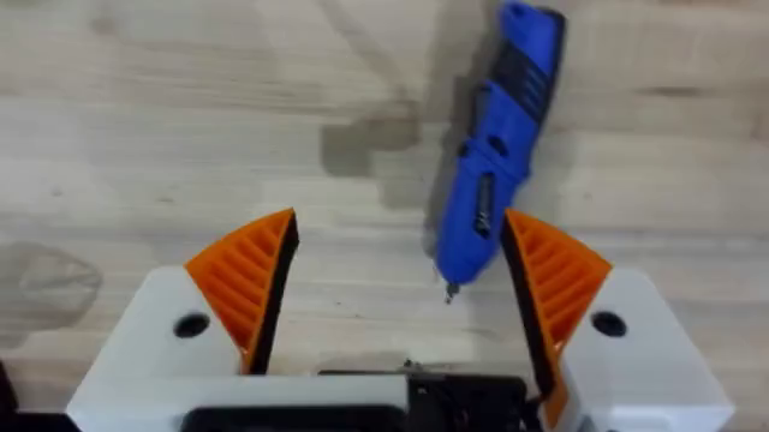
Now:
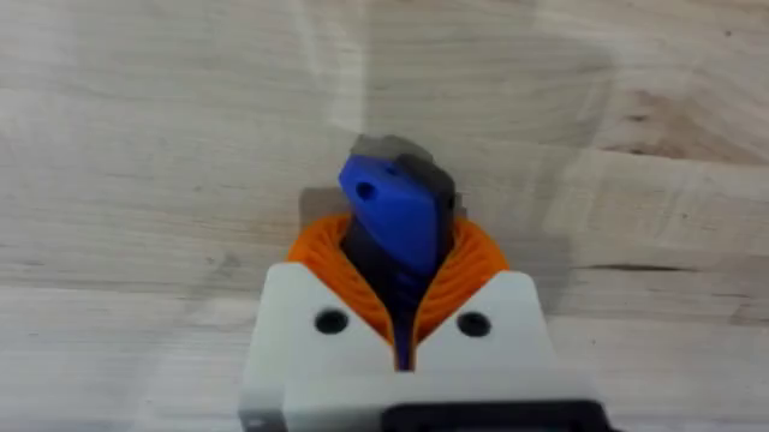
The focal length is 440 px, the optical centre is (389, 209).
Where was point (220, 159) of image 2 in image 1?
[396, 19]
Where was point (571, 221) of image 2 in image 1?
[620, 53]
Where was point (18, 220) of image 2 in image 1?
[279, 68]
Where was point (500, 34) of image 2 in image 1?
out of view
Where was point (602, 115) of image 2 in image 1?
out of view
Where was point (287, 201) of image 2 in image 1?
[434, 46]
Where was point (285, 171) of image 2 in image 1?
[433, 25]
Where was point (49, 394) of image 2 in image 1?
[276, 204]
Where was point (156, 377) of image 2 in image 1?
[343, 190]
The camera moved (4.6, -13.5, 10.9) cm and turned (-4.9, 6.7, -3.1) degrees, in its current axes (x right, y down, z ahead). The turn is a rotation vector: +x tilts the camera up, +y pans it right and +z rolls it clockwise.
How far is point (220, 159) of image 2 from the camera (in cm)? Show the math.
Same point in image 1: (396, 19)
Lens distortion: small
With the camera's turn undone = (396, 19) rotated by (4.9, -6.7, 3.1) degrees = (355, -29)
Parallax in y = -29 - 159 = -188 px
Pixels from centre = -29 - 209 = -238 px
Depth = (focal length × move down - pixels from centre × move ahead) / parallax = (440 × (-13.5) - (-238) × 10.9) / (-188) = (-5940 - (-2594.2)) / (-188) = -3345.8 / (-188) = 17.8 cm
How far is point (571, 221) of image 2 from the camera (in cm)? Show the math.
Same point in image 1: (620, 53)
Lens distortion: small
With the camera's turn undone = (620, 53) rotated by (4.9, -6.7, 3.1) degrees = (573, 30)
Parallax in y = 30 - 221 = -191 px
Pixels from centre = 30 - 209 = -179 px
Depth = (focal length × move down - pixels from centre × move ahead) / parallax = (440 × (-13.5) - (-179) × 10.9) / (-191) = (-5940 - (-1951.1)) / (-191) = -3988.9 / (-191) = 20.9 cm
